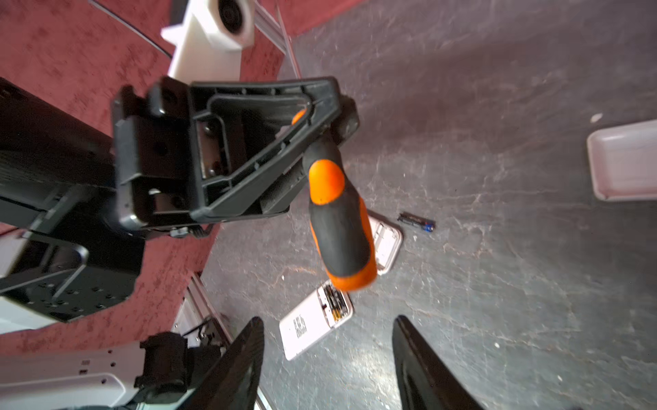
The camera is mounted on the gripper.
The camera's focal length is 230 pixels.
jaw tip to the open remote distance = 25cm.
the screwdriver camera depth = 9cm.
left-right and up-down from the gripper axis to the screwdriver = Right 1cm and up 4cm.
